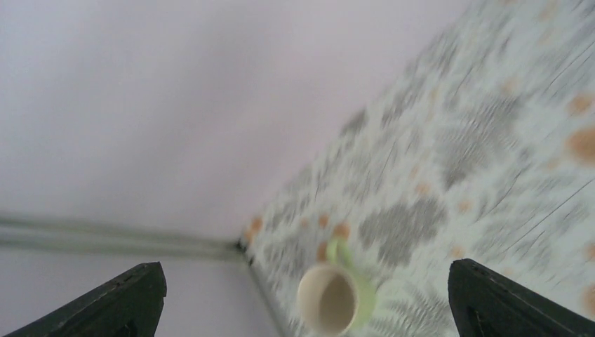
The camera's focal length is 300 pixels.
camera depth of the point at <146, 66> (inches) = 12
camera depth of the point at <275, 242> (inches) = 21
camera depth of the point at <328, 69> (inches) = 17
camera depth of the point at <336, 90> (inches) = 18
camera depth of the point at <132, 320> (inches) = 3
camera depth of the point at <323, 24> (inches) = 15
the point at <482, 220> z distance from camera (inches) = 15
